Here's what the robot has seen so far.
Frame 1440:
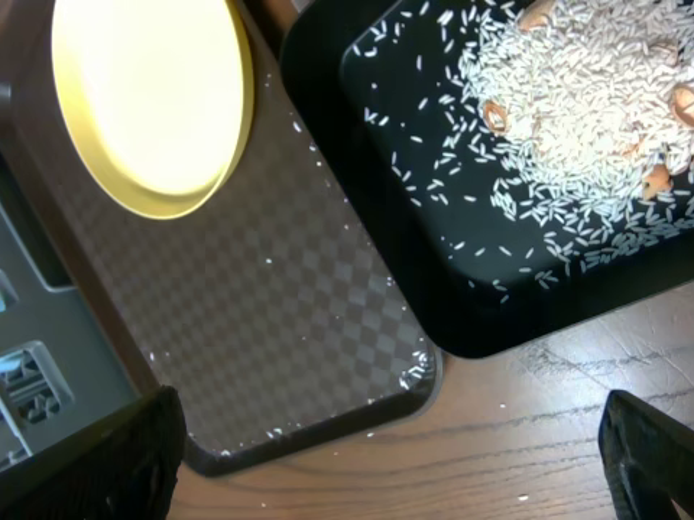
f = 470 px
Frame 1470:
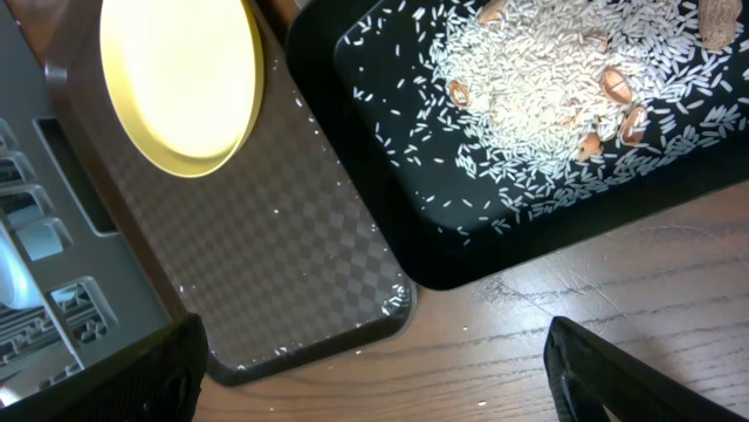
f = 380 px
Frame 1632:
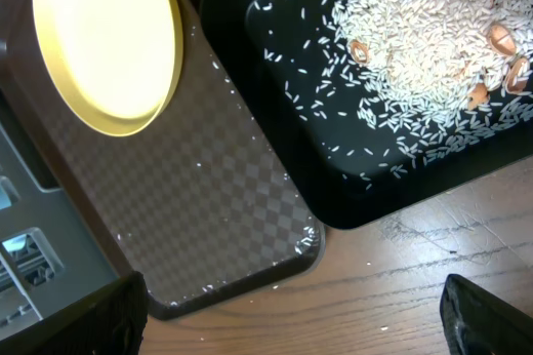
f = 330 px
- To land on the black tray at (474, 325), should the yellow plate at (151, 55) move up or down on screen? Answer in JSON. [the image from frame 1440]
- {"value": "down"}
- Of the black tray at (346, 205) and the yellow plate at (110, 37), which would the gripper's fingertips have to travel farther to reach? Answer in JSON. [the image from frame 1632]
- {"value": "yellow plate"}
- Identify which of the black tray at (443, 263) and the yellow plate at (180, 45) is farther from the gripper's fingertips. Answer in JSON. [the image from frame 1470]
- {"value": "yellow plate"}
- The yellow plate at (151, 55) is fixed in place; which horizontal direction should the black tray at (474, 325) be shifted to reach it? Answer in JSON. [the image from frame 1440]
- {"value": "left"}
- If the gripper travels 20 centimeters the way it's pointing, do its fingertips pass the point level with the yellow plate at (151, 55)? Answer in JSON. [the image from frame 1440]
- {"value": false}
